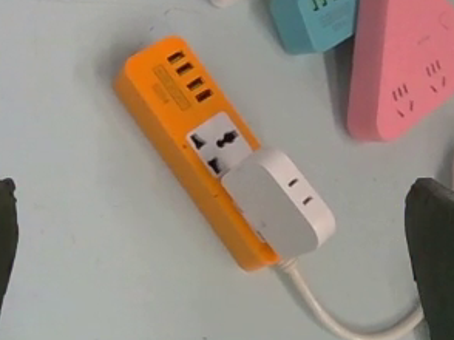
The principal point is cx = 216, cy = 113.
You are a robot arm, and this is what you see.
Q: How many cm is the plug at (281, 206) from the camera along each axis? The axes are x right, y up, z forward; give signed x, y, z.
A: (3.7, -5.3, 37.9)
